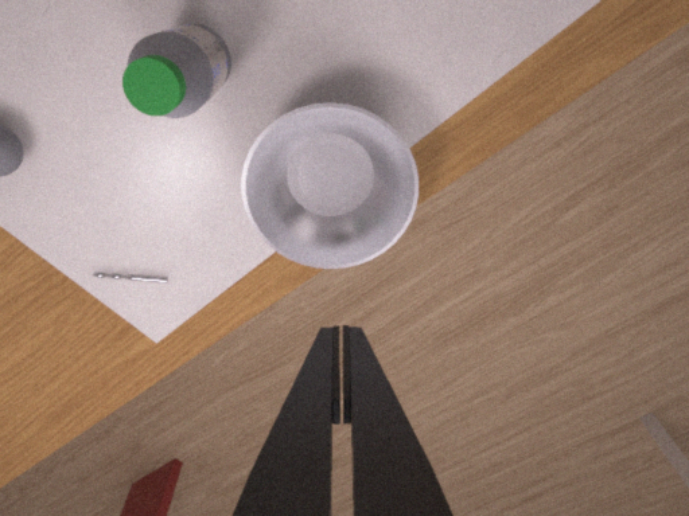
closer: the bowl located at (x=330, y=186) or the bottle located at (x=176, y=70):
The bottle.
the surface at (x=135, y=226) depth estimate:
0.41 m.
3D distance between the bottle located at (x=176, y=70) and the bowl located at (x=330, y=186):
0.16 m.
